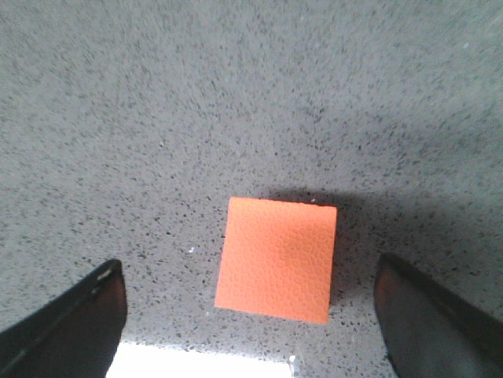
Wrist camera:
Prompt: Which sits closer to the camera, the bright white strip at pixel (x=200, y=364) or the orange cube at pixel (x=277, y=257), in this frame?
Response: Pretty sure it's the orange cube.

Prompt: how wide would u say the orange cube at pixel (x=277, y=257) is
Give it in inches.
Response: Somewhere near 2.3 in.

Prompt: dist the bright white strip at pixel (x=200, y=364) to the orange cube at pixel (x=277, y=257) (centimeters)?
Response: Around 10.7 cm.

